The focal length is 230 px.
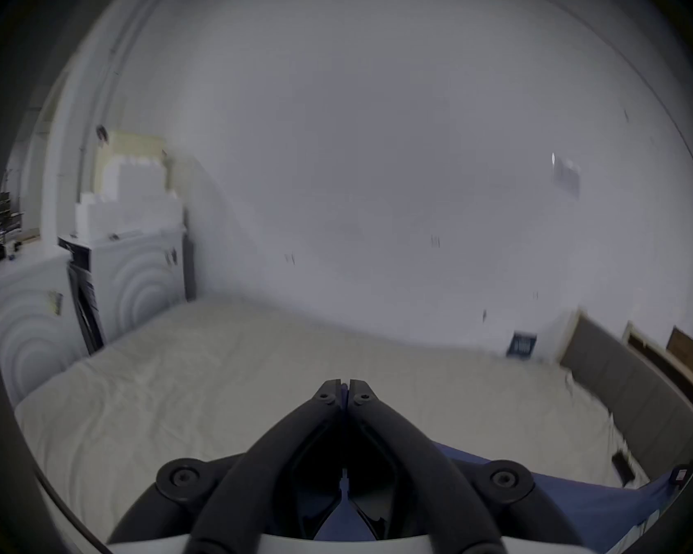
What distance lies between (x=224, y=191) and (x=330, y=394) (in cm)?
125.6

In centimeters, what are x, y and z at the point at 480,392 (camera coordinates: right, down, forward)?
(49.0, 42.2, 69.0)

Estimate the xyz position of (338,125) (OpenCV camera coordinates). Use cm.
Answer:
(-3.6, -67.6, 89.9)

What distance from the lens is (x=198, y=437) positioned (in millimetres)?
379

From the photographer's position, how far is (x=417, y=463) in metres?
0.049

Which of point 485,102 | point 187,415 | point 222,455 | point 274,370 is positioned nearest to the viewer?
point 222,455

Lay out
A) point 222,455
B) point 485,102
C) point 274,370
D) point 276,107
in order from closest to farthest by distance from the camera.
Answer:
point 222,455 → point 274,370 → point 485,102 → point 276,107

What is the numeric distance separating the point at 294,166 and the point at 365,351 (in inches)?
34.33

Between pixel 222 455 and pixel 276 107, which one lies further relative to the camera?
pixel 276 107

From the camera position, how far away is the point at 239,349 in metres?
0.741

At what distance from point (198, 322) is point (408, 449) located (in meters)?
1.011

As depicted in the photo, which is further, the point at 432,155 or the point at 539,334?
the point at 539,334

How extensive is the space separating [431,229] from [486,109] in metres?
0.659

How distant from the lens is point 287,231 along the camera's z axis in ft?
3.474

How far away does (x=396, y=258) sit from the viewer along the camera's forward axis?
1007 millimetres

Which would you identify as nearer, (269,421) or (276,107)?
(269,421)

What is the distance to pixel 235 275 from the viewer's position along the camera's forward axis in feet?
3.810

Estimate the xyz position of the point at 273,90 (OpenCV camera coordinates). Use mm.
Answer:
(-365, -937, 882)

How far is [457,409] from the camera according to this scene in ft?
2.007

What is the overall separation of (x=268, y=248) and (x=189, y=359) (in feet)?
2.106

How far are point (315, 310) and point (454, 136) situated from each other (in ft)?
3.426

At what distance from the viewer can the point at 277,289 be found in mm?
1136

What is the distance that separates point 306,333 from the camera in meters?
0.947
